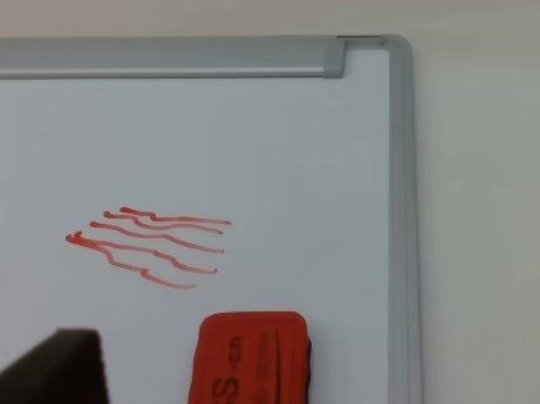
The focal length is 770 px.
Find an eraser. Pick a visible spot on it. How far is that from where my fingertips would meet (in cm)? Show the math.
Where the fingertips would meet: pixel (387, 363), depth ≈ 12.0 cm
Eraser: pixel (242, 391), depth ≈ 36.7 cm
Ahead = object depth - fingertip depth = 36.7 - 12.0 = 24.7 cm
Right of the fingertips ≈ -5.8 cm
Down from the fingertips ≈ 7.6 cm
Total distance = √(ahead² + right² + down²) = √(24.7² + (-5.8)² + 7.6²) = 26.5 cm
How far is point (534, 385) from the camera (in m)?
0.40
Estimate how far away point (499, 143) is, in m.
0.53
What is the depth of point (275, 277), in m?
0.45
